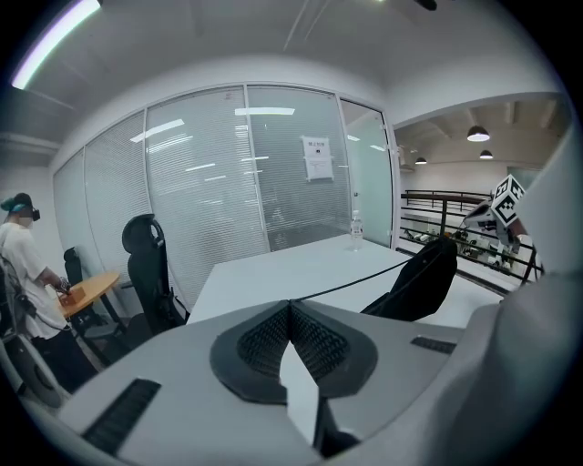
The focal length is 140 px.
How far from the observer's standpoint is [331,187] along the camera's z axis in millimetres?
1485

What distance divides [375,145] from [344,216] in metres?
1.295

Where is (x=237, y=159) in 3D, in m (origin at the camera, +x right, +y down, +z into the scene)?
(-0.485, -0.682, 1.148)

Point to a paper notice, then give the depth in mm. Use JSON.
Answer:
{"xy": [317, 157], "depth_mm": 1362}

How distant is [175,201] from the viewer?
1.053m

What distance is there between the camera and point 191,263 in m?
1.207

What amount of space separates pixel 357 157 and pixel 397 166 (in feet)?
2.295

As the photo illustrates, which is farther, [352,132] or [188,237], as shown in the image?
[352,132]

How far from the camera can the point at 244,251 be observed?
134.9cm

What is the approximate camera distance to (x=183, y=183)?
1.046 m

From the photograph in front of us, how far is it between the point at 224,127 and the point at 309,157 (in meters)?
0.893

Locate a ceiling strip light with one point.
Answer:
(55, 35)

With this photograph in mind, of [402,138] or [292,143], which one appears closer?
[292,143]

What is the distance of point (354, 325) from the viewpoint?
0.061 m

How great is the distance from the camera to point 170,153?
940 millimetres

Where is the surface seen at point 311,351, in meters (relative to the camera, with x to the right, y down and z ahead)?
(0.014, 0.077, 0.072)

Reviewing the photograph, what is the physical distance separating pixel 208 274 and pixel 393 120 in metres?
3.327

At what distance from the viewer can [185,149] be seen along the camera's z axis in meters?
0.981

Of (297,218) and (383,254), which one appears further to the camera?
(297,218)
